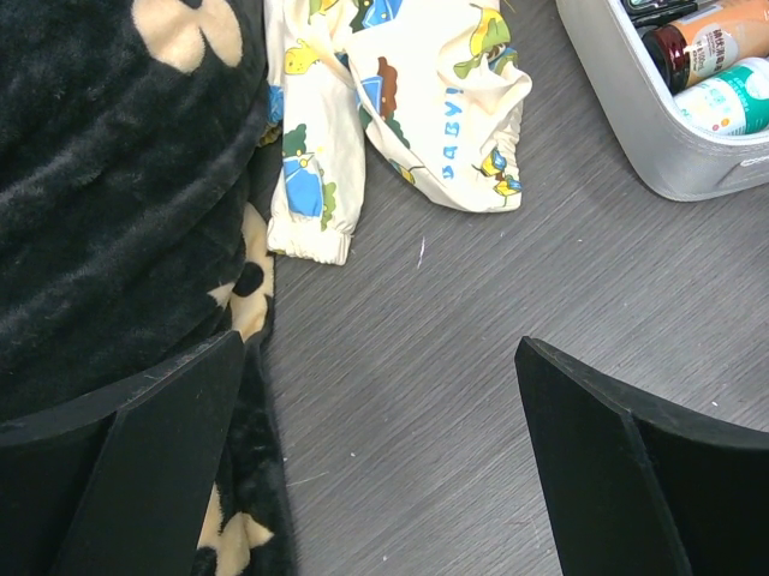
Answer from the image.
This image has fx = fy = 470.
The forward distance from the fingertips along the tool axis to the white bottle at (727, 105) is 17.4cm.
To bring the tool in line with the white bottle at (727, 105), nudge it right.
